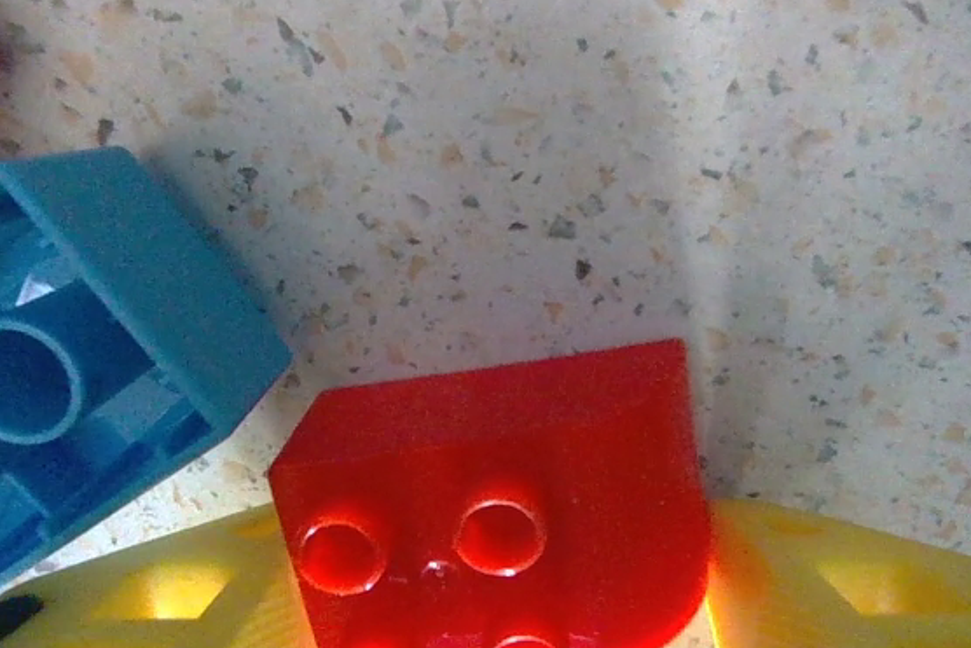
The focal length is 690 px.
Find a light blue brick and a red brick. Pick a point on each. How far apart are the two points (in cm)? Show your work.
Light blue brick: pixel (74, 367), depth: about 6.4 cm
Red brick: pixel (502, 516), depth: about 7.1 cm
Offset across the image: about 4.4 cm
Depth offset = 7.1 - 6.4 = 0.7 cm
Distance = sqrt(offset across the image^2 + depth offset^2) = sqrt(4.4^2 + 0.7^2) = 4.5 cm
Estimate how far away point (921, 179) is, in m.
0.080
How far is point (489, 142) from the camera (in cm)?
8.0
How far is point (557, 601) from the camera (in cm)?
7.4
